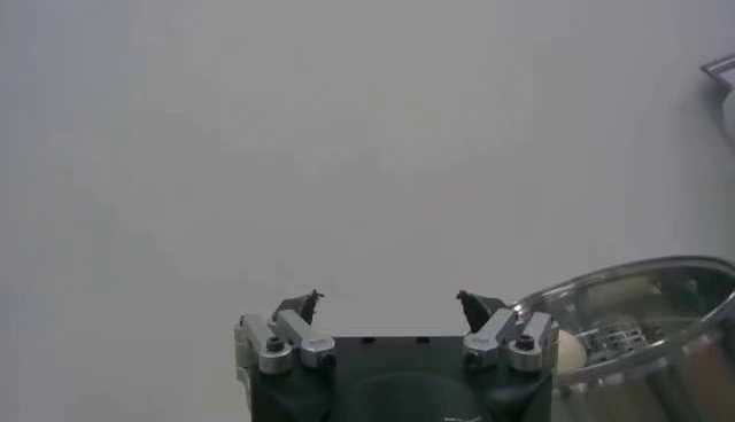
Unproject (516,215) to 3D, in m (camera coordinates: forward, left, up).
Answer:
(0.785, -0.306, -0.005)

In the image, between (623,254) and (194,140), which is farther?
(623,254)

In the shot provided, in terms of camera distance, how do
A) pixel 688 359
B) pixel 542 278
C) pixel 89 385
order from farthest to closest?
pixel 542 278 > pixel 89 385 > pixel 688 359

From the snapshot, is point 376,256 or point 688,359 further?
point 376,256

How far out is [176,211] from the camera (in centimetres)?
67.8

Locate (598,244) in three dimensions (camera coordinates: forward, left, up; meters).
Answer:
(0.812, -0.497, -0.070)

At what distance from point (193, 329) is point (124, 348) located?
0.389 feet

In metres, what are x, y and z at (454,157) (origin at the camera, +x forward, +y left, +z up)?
(0.774, -0.174, 0.113)

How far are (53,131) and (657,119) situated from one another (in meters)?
1.290

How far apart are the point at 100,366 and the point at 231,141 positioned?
17.78 inches

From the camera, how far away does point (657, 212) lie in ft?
2.828

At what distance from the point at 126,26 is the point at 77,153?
248 mm

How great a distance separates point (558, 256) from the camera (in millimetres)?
788

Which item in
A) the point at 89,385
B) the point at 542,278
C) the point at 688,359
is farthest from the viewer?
the point at 542,278

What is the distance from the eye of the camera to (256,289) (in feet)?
2.245

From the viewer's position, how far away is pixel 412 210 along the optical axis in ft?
2.445

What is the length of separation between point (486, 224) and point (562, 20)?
528mm

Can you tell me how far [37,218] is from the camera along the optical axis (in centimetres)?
64.5

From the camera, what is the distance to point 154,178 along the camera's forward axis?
0.677 metres

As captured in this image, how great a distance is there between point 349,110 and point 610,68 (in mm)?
657

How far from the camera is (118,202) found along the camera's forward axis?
26.19 inches

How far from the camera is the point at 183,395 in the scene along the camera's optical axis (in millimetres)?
653

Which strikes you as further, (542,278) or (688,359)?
(542,278)
